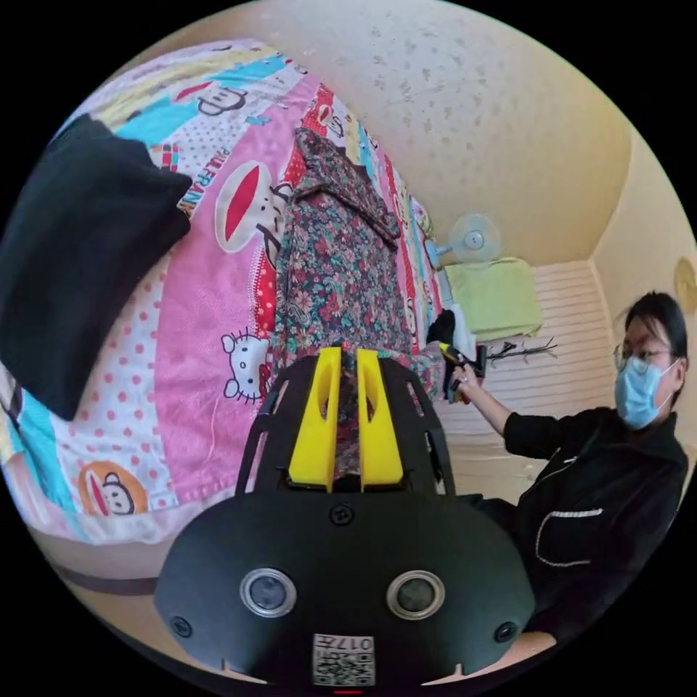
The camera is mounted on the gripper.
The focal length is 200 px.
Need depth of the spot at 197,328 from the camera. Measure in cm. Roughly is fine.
17
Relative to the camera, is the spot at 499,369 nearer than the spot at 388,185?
no
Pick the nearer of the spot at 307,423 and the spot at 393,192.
spot at 307,423
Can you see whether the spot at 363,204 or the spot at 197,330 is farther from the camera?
spot at 363,204
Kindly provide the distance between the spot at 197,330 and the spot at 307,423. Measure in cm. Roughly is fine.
17
